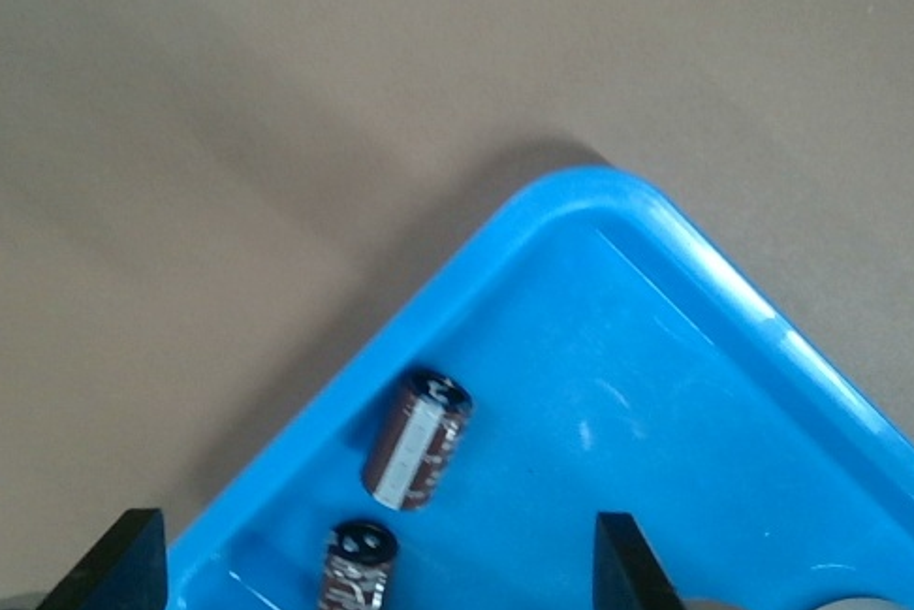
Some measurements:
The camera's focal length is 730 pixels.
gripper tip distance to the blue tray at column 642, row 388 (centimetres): 16
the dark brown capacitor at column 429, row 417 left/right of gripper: right
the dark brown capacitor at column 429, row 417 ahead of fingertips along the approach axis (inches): 4
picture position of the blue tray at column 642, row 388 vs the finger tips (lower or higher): higher
